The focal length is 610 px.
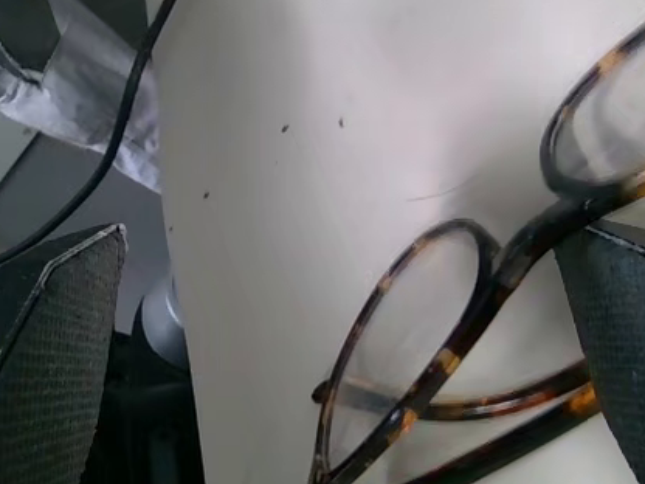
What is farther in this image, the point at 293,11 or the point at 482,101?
the point at 293,11

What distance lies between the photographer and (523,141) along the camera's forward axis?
13.6 centimetres

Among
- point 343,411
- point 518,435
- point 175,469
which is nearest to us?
point 518,435

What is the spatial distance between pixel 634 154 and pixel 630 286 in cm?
4.6

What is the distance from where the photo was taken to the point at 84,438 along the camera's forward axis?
82 millimetres

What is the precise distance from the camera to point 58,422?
0.239 ft

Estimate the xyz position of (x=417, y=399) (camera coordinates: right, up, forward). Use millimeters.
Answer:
(17, -28, 113)

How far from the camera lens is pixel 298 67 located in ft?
0.657

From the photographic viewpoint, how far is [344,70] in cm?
18.4

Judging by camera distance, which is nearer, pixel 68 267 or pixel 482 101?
pixel 68 267

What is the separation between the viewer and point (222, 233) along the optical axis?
20.8 cm

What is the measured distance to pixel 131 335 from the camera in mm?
400

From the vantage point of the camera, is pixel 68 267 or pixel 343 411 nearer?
pixel 68 267

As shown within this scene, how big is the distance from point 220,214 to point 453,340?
0.389 ft

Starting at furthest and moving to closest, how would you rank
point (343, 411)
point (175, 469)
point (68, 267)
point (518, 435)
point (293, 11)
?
point (175, 469), point (293, 11), point (343, 411), point (518, 435), point (68, 267)

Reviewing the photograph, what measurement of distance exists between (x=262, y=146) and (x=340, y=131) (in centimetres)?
3.5

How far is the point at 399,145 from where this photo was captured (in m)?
0.163

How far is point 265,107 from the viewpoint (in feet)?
0.679

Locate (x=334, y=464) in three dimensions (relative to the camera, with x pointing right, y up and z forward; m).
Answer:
(0.003, -0.052, 0.148)

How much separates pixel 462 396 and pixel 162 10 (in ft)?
0.732

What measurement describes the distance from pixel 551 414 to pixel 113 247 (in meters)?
0.082

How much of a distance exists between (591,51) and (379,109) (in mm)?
58

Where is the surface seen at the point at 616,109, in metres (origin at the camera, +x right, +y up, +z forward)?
(0.059, 0.027, 0.124)
